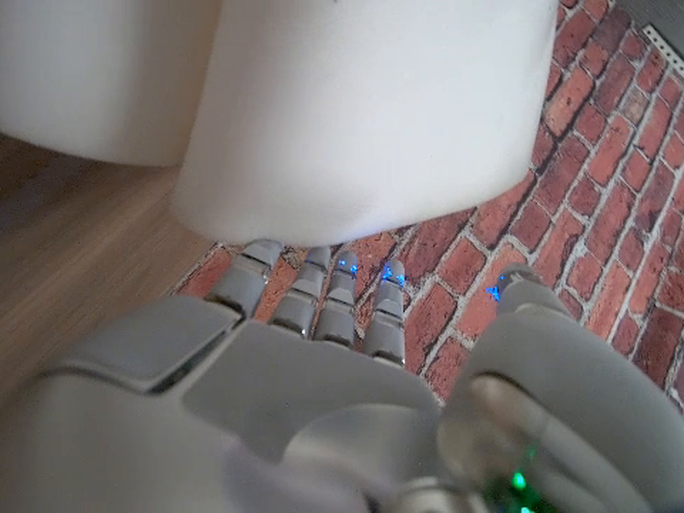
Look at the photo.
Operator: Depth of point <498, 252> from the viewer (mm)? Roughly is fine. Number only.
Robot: 524
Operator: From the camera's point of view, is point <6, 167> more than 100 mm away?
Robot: Yes.
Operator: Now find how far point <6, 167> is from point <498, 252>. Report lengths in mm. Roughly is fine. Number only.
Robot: 560
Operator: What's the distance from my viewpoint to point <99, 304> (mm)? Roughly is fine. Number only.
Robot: 293
